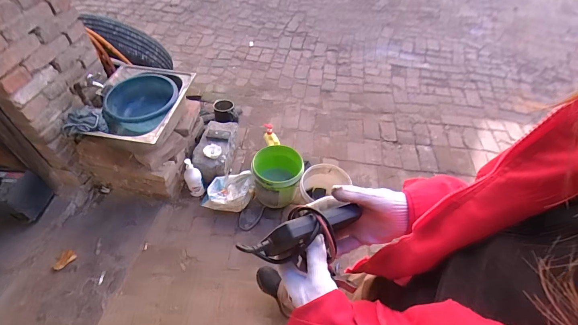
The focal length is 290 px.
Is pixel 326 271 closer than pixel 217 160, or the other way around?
pixel 326 271

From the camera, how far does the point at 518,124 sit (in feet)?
7.58

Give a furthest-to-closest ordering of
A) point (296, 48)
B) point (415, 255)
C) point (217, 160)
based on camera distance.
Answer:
point (296, 48)
point (217, 160)
point (415, 255)

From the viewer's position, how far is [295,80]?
7.537 feet

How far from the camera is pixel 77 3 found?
83.64 inches

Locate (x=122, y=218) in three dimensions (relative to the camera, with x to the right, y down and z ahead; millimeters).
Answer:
(-809, 271, 1436)

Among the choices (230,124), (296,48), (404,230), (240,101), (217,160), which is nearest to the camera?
(404,230)

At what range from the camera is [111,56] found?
4.464ft

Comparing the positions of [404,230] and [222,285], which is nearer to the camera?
[404,230]

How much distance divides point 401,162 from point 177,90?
1421 mm

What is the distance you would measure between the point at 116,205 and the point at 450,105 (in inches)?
103.14

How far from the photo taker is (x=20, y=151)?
3.787 ft

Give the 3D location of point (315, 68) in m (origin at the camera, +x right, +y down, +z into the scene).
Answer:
(0.224, -0.796, 2.512)

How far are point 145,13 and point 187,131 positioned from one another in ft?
4.04

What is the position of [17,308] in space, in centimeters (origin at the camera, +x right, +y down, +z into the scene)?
(-106.1, 57.1, 115.2)

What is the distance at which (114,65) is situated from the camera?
1.38 metres

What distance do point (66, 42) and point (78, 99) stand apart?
219 millimetres

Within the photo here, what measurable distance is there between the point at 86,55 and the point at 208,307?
1.17 metres

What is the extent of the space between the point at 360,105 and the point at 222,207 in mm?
1407

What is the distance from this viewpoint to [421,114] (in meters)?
2.41

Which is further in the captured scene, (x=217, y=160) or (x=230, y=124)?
(x=230, y=124)

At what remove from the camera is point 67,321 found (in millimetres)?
1146

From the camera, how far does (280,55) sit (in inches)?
94.70
